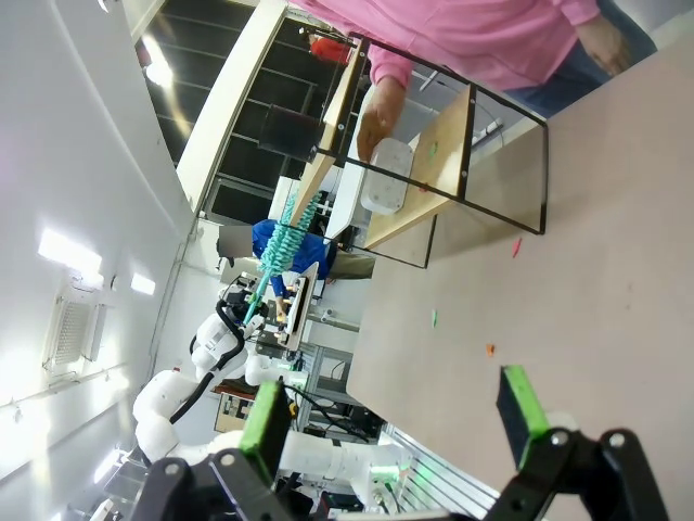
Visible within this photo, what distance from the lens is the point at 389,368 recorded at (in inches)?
37.13

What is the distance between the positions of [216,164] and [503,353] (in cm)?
546.1

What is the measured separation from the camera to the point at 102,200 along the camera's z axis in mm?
2719

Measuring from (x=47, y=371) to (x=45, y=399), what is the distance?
241 millimetres

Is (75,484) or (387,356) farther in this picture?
(75,484)

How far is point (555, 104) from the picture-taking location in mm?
688

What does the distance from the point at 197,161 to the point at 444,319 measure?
5.236 meters

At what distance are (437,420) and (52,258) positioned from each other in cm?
267.2

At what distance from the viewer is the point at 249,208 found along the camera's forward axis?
5507mm

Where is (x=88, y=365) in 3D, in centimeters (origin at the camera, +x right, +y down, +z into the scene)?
(-250.8, 91.9, 331.7)

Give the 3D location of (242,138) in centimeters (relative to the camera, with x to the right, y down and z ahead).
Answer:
(-143.4, -196.3, 544.8)

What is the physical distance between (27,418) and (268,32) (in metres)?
6.040

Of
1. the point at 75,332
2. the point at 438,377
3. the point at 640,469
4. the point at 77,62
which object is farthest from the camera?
the point at 75,332

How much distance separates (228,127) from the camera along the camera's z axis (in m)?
5.323

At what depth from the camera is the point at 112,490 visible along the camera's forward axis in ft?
11.667

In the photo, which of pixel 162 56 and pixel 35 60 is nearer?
pixel 35 60

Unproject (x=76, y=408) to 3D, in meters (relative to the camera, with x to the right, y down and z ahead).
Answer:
(-2.588, 1.330, 3.119)

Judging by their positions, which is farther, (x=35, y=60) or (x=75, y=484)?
(x=75, y=484)

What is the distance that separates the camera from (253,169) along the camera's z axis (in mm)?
5471

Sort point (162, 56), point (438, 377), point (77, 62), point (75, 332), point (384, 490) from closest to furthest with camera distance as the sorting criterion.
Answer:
point (438, 377)
point (384, 490)
point (77, 62)
point (75, 332)
point (162, 56)

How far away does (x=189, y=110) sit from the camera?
5.242 meters

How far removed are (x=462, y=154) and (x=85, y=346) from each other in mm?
3718

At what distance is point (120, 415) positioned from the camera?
4515mm
